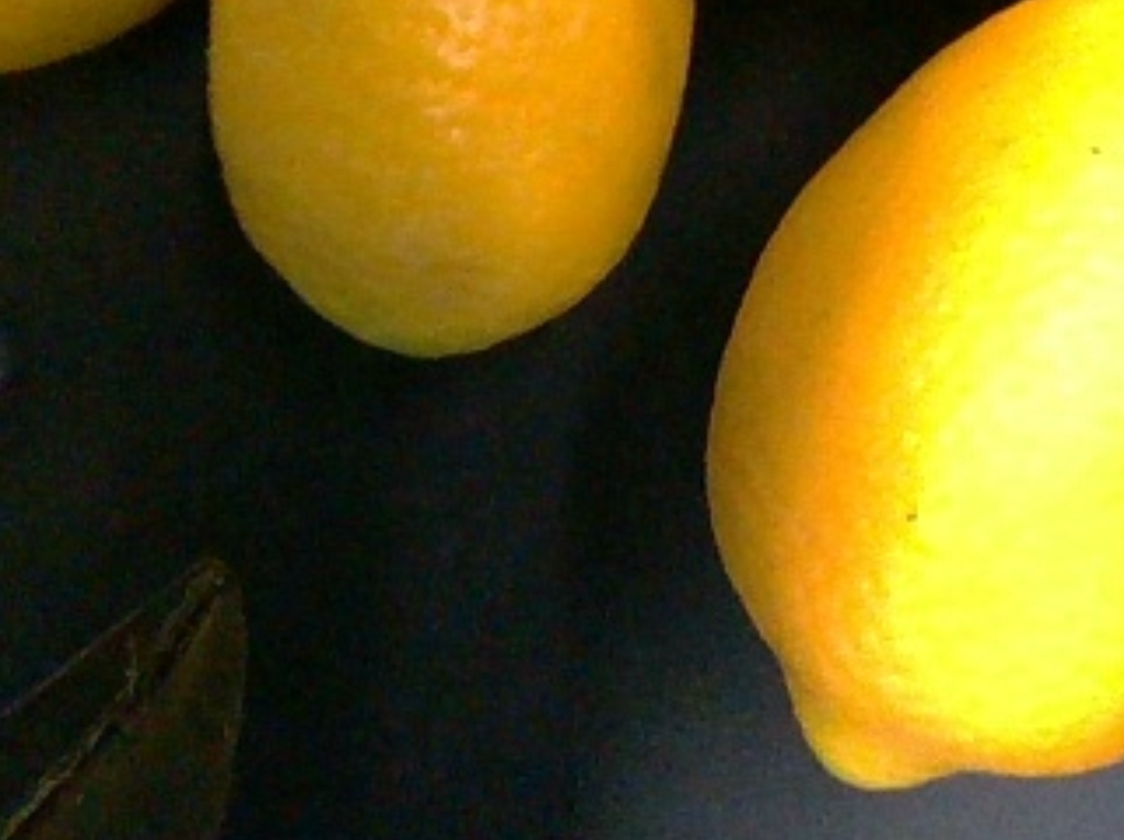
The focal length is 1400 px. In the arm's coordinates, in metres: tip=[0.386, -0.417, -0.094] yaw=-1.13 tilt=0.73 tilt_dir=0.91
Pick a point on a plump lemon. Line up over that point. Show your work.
Plump lemon: at (1083, 369)
Going straight down, the gripper lands at: (885, 599)
Gap right in the picture ~ 0.017 m
Gap up in the picture ~ 0.020 m
Picture right, in the arm's axes = (cos(yaw), sin(yaw)) = (cos(-1.13), sin(-1.13)) = (0.427, -0.904)
Picture up, in the arm's axes = (-sin(yaw), cos(yaw)) = (0.904, 0.427)
Move = gap right * picture right + gap up * picture up = 0.017 * (0.427, -0.904) + 0.020 * (0.904, 0.427) = (0.025, -0.007) m
Target = tip + move = (0.386, -0.417) + (0.025, -0.007) = (0.411, -0.424) m
Distance to move = sqrt(0.025**2 + (-0.007)**2) = 0.026 m
Lined up before the move (within 0.02 m)? 0.026 >= 0.02, so no
